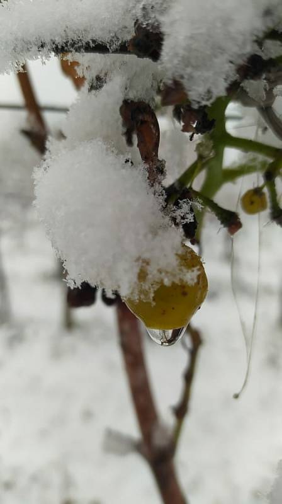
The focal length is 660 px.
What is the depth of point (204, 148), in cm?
11.1
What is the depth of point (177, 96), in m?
0.09
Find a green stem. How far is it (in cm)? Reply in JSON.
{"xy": [219, 212], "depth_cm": 11.1}
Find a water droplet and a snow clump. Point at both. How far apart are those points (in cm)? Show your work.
Water droplet: at (166, 335), depth: about 11.1 cm
Snow clump: at (105, 218), depth: about 9.5 cm
Gap across the image: about 2.1 cm
Depth gap = 11.1 - 9.5 = 1.6 cm
Distance = sqrt(gap across the image^2 + depth gap^2) = sqrt(2.1^2 + 1.6^2) = 2.6 cm
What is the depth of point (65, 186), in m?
0.10
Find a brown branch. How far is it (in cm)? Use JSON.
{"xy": [187, 383], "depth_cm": 20.9}
